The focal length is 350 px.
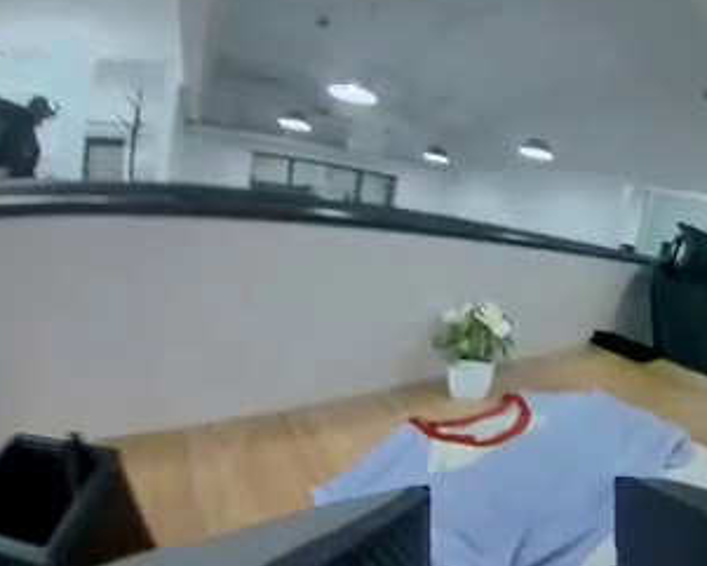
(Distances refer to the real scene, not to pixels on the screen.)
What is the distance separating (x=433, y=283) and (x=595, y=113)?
6340 mm

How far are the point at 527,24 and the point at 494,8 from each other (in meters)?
0.464

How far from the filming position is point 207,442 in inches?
16.03

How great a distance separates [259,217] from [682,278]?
112.6 centimetres

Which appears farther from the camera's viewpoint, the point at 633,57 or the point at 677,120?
the point at 677,120

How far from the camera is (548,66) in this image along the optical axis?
13.575 ft

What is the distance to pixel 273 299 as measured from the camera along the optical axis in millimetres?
445

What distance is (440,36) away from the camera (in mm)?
4286

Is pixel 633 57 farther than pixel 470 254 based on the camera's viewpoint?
Yes

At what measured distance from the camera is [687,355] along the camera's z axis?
763mm

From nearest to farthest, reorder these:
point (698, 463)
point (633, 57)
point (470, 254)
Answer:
point (698, 463), point (470, 254), point (633, 57)

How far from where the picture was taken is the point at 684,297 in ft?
2.527

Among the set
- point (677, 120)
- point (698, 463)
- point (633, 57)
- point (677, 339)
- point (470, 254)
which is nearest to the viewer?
point (698, 463)

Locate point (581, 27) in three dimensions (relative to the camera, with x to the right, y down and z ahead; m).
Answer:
(2.224, -3.053, 3.025)

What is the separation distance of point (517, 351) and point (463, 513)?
17.49 inches

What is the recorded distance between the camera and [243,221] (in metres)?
0.410

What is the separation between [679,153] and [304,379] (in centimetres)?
589.1

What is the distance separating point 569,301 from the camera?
691mm

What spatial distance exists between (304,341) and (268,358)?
0.155ft

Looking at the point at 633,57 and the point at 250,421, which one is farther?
the point at 633,57

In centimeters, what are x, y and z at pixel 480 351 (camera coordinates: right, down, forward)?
(16.8, 9.4, 46.2)

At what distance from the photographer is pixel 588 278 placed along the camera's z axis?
2.306 feet

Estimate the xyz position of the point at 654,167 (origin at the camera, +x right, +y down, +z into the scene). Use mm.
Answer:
(4300, -1944, 3946)
